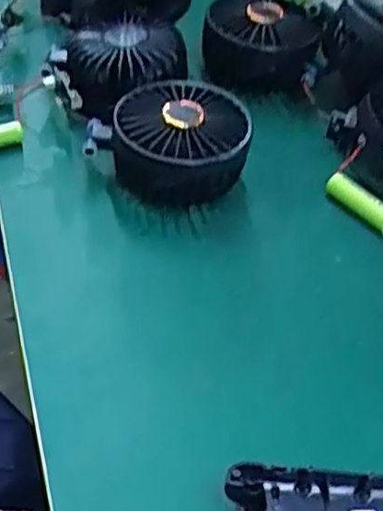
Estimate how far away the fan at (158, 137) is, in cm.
46.5
